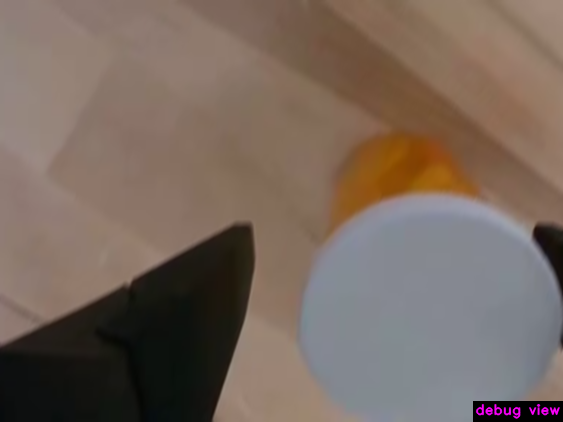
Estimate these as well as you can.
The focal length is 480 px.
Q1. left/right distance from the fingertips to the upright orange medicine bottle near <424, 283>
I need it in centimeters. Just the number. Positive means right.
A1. 0.1

